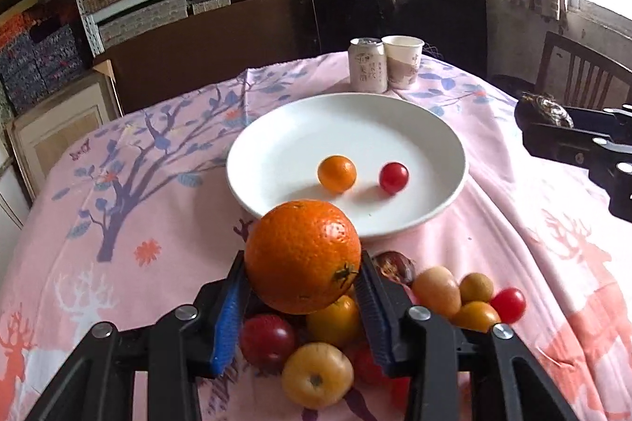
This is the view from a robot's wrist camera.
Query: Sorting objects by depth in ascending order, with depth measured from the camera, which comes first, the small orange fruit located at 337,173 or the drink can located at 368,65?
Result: The small orange fruit
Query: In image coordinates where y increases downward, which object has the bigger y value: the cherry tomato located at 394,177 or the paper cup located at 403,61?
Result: The cherry tomato
